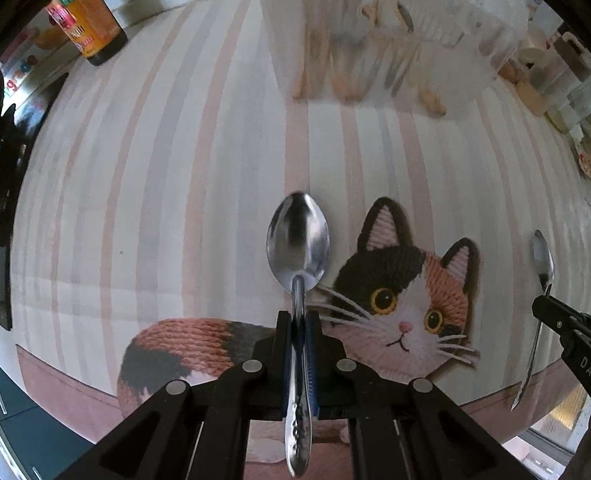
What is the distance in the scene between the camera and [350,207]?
0.149 m

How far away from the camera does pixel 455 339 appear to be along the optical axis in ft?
0.437

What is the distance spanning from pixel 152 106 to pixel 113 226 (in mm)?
110

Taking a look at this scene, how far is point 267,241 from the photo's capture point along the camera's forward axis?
143mm

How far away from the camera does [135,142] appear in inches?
6.35

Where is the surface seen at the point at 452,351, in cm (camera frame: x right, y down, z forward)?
(10.9, 7.5, 13.2)

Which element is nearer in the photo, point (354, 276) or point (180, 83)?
point (354, 276)

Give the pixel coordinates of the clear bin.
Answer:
[374,53]

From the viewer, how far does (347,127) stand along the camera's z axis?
0.158 metres

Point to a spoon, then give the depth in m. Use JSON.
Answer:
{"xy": [298, 242], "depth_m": 0.135}

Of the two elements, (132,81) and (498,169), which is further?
(132,81)

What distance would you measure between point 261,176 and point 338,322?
0.102 meters

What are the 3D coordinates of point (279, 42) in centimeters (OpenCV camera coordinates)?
(-1.6, -18.7, 17.6)

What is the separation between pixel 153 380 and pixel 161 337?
0.036 meters

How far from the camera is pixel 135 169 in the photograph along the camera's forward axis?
0.516 feet

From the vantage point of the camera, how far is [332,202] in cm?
15.0

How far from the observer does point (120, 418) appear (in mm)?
125

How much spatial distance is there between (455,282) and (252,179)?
0.497 ft
